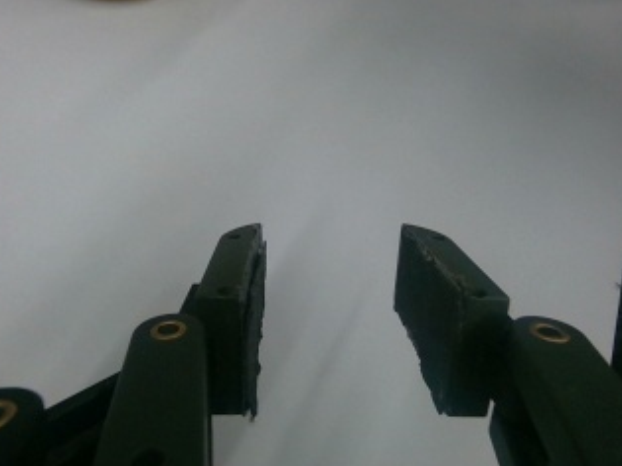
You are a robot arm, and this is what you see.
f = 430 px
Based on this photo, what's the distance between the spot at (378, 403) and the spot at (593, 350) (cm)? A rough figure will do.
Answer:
11 cm
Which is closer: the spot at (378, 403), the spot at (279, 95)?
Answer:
the spot at (378, 403)
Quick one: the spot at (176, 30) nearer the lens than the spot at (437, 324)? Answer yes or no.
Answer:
no
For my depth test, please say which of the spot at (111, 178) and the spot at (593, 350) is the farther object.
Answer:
the spot at (111, 178)
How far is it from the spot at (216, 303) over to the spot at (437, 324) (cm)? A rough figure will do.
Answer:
4 cm
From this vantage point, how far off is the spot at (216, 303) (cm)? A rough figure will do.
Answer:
8 cm
